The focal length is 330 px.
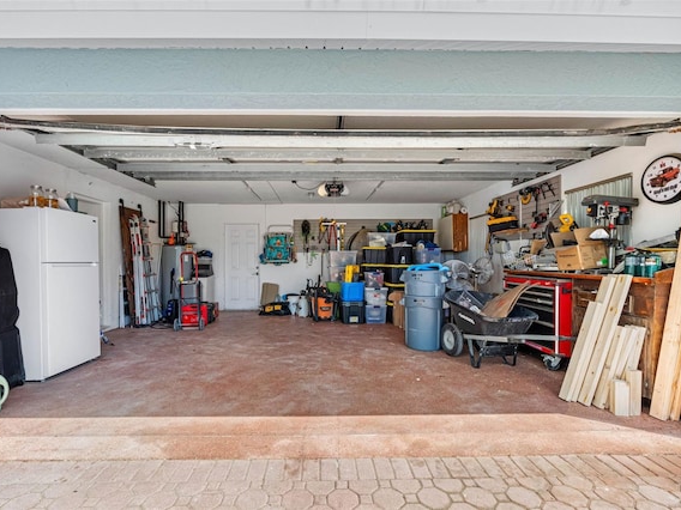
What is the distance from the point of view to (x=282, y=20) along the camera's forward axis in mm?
1814

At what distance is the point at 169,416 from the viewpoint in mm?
2659

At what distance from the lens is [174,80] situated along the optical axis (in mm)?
2001

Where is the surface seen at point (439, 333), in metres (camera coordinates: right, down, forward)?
(1.33, 1.07, 4.59)

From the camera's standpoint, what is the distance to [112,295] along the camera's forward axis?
568 cm

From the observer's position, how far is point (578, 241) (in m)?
3.73

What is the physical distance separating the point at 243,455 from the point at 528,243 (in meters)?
4.94

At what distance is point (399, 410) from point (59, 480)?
2342 mm

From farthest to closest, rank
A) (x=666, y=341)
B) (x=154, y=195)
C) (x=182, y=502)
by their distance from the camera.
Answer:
(x=154, y=195), (x=666, y=341), (x=182, y=502)

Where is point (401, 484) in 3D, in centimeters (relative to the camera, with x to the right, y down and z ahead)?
(34, 132, 193)

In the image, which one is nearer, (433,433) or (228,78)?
(228,78)

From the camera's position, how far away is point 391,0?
1745 millimetres

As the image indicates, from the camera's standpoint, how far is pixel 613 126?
3526 millimetres

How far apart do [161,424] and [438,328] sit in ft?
11.2

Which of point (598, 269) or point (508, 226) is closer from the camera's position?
point (598, 269)

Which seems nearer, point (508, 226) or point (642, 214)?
point (642, 214)

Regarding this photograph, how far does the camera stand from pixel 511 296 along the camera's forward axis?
3743mm

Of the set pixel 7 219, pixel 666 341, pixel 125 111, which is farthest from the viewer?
pixel 7 219

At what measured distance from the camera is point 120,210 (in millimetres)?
5803

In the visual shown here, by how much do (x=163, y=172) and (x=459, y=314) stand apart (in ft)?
15.3

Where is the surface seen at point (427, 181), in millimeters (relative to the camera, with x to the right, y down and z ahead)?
(1449, -1239, 5670)

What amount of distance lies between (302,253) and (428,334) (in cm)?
444

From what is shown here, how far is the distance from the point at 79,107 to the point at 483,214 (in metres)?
6.30
